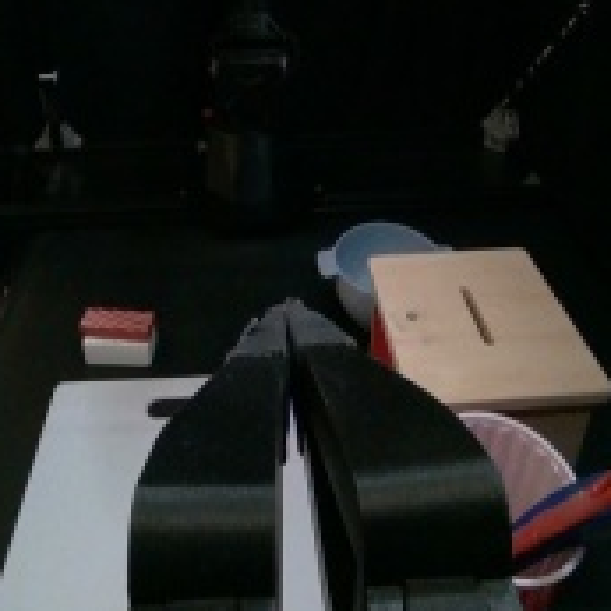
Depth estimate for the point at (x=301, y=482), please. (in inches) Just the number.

19.2

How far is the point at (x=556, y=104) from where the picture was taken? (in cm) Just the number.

82.0

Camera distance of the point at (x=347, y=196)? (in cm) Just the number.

81.9

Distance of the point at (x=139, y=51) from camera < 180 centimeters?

yes

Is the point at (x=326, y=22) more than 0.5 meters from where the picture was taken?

yes

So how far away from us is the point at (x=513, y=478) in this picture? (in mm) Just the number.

394

